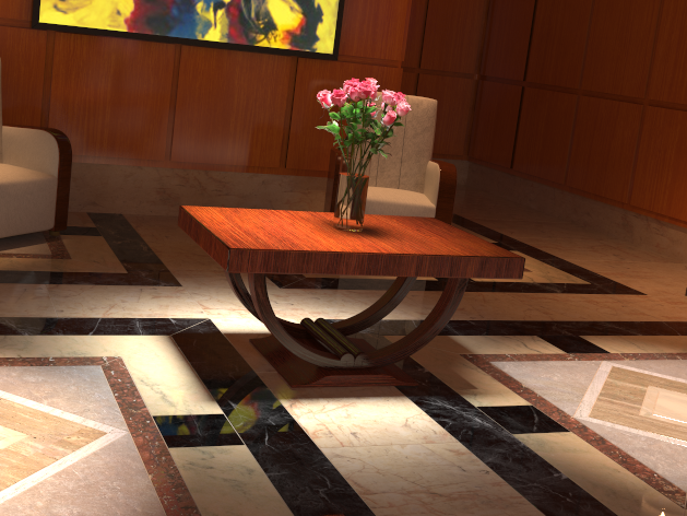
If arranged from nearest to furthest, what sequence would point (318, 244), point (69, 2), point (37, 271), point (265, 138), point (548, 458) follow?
1. point (548, 458)
2. point (318, 244)
3. point (37, 271)
4. point (69, 2)
5. point (265, 138)

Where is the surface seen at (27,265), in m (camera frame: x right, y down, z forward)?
(-1.56, 0.04, 4.71)

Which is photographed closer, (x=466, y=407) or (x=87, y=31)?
(x=466, y=407)

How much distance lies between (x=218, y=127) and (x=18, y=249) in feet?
5.82

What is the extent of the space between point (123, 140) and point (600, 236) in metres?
3.77

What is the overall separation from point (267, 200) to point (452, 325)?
229 cm

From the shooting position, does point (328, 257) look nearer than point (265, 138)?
Yes

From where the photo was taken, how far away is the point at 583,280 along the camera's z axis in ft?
19.7

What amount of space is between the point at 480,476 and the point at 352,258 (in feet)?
2.77

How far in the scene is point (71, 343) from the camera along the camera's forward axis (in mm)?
3696

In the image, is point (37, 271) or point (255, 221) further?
point (37, 271)

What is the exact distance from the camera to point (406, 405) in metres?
3.55

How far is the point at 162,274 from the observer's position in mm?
4855

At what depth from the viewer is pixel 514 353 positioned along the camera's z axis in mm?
4343

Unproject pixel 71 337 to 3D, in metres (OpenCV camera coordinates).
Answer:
(-1.07, 0.31, 3.77)

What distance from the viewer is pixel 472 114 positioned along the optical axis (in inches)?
375

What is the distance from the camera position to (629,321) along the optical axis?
16.9 ft

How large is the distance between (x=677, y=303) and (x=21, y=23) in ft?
13.8

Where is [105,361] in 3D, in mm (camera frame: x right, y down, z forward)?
(-879, 380, 3563)

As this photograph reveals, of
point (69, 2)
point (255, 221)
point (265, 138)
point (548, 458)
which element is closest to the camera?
point (548, 458)

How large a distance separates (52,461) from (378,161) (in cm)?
377

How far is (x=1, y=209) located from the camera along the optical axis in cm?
488

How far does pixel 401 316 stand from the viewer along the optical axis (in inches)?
184
